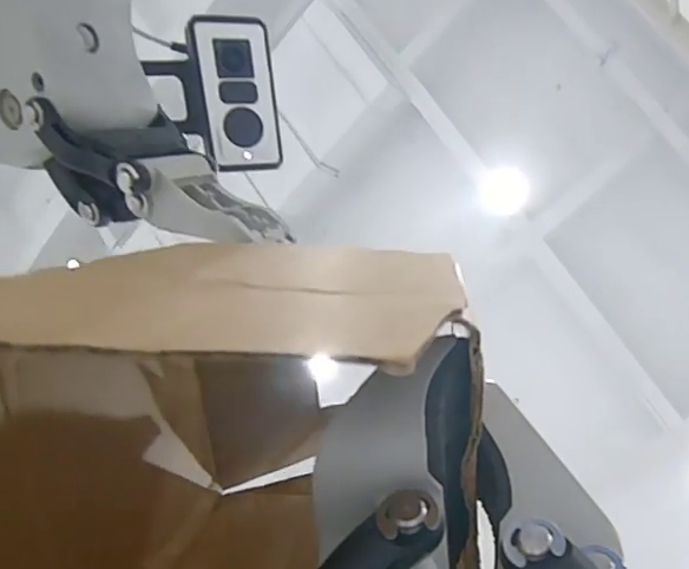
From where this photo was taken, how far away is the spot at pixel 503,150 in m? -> 7.89 meters
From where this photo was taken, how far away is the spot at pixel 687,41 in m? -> 5.65 meters
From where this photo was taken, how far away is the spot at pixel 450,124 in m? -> 8.25 meters
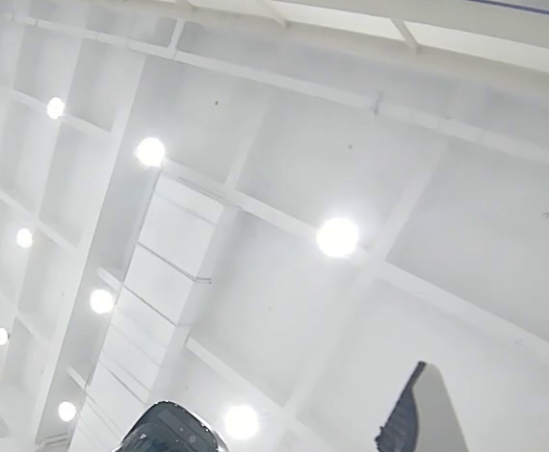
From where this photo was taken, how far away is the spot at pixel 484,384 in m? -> 7.09 meters
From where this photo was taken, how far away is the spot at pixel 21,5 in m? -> 11.35 meters
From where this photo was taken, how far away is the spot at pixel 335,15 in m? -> 6.53 meters
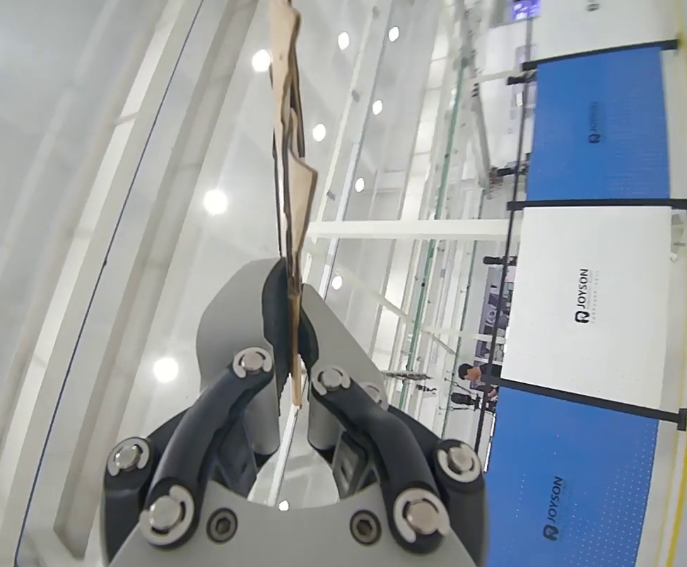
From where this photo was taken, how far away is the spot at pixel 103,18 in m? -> 5.75 meters
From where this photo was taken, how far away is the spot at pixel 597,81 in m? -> 2.87 meters
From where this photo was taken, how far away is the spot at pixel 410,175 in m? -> 9.20 meters
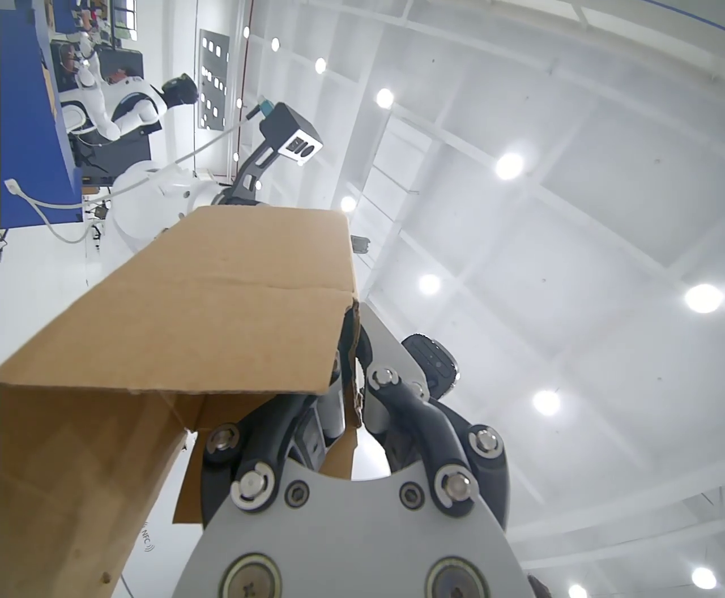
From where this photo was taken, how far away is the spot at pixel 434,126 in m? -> 7.35 meters
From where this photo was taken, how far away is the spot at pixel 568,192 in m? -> 5.83 meters
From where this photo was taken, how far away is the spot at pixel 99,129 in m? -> 1.56 meters
